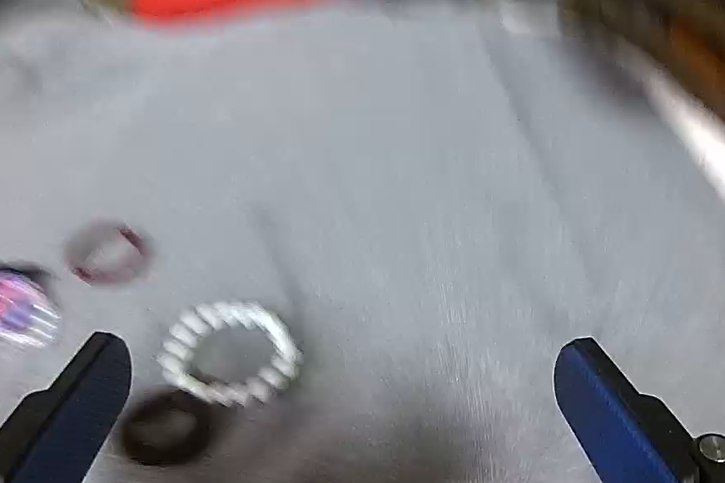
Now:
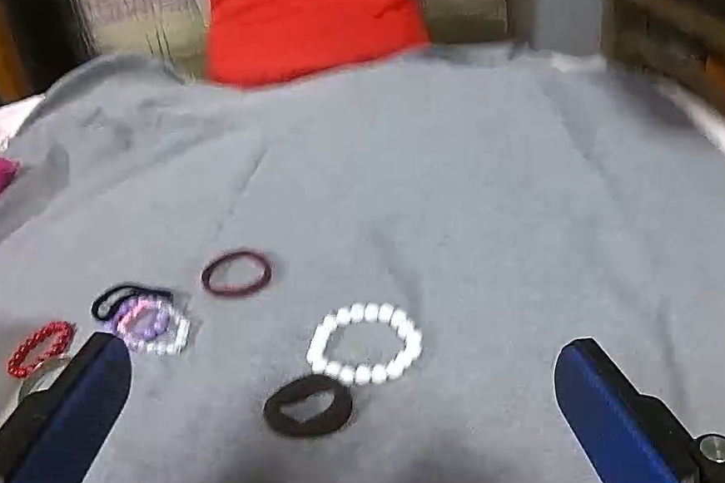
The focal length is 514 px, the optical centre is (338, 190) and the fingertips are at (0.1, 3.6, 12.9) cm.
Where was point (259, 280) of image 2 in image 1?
[131, 263]
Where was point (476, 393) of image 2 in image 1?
[364, 413]
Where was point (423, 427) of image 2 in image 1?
[305, 451]
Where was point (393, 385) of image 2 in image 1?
[260, 403]
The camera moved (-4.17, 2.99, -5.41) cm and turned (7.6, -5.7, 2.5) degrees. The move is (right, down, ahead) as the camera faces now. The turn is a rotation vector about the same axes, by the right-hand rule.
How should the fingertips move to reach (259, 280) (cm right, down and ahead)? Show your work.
Same point in image 1: (131, 263)
Lens distortion: too large to triangulate
Depth ≈ 36.2 cm
Right of the camera ≈ -5.7 cm
Down from the camera ≈ 6.5 cm
From the fingertips = (right, down, depth) - fingertips = (-5.7, 6.5, 36.2) - (0.1, 3.6, 12.9) = (-5.8, 2.9, 23.3) cm
Is that point where the fingertips would close? no
